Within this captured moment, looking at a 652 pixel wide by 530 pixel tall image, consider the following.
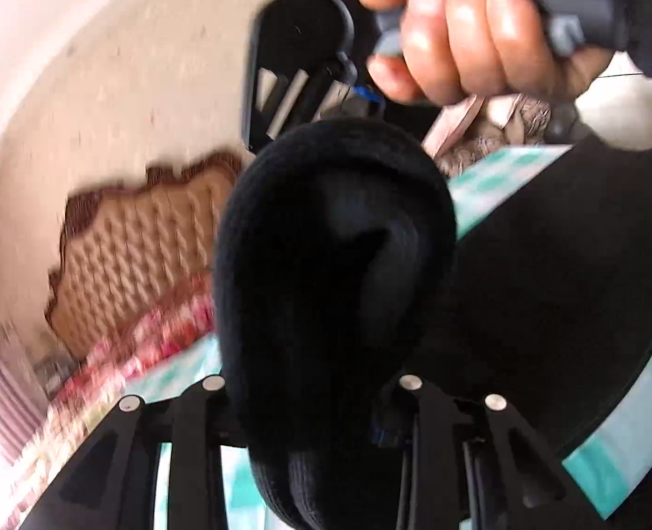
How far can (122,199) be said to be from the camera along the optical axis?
1.323m

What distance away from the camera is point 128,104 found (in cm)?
121.9

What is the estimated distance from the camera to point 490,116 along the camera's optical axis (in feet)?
2.263

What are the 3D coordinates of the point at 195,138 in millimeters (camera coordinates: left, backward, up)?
(712, -1361, 699)

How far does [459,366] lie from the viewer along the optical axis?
0.166m

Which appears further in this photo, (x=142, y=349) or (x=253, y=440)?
(x=142, y=349)

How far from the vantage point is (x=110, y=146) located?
127.4 cm

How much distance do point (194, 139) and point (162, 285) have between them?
86.2cm

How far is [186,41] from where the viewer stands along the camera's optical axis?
1.150 meters

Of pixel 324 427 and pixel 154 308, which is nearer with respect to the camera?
pixel 324 427

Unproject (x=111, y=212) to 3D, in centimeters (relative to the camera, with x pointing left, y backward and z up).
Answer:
(125.8, -133.1, 30.6)

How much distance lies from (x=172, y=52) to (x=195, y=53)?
0.162 meters

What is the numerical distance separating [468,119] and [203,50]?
4.809ft

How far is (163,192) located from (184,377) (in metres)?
1.245

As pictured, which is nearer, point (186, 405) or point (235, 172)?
point (186, 405)

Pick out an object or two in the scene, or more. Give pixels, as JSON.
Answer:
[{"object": "teal-and-white checked cloth", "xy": [632, 445]}, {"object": "black pants", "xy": [334, 277]}]

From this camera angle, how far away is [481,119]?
0.699m

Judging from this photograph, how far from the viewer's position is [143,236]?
55.37 inches
